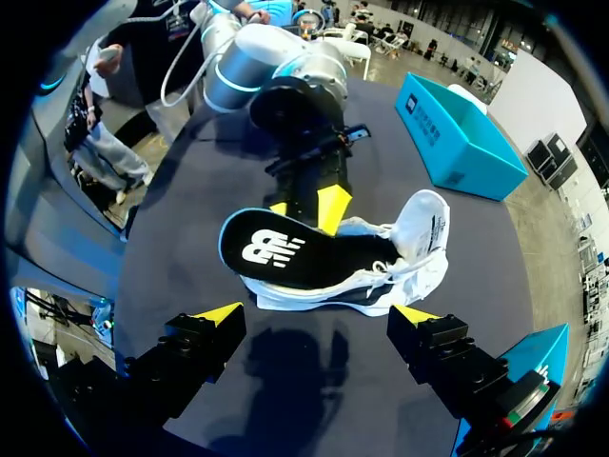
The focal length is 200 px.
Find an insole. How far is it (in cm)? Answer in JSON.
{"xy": [269, 247], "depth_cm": 14.7}
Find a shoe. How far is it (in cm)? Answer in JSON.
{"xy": [420, 235], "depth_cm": 17.2}
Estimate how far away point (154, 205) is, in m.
0.303
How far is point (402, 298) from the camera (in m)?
0.237
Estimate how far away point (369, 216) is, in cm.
33.4
